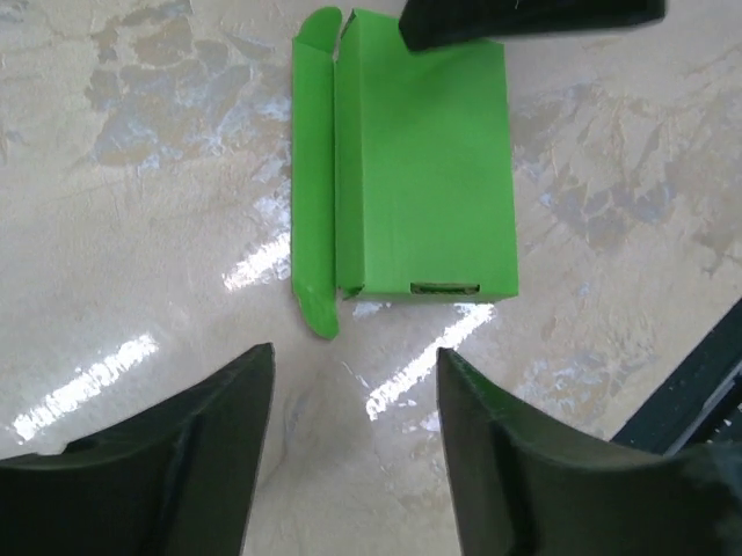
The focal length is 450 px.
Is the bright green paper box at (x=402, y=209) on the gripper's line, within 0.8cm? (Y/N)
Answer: N
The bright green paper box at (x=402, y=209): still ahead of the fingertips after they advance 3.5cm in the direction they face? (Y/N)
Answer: Y
